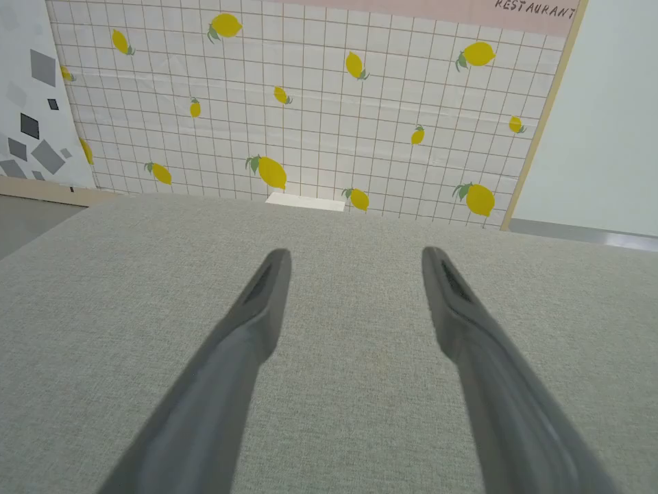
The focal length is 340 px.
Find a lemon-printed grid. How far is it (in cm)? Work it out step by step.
Pixel: (336, 136)
Opposite edges: (68, 84), (534, 129)
Apparent span = √((534 − 68)² + (129 − 84)²) = 468 px
True span ≈ 123.5 cm
Distance = focal length × true span / apparent span = 340 × 123.5 / 468 = 89.7 cm
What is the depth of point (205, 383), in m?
0.064
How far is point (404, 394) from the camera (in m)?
0.214
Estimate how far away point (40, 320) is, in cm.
24.8
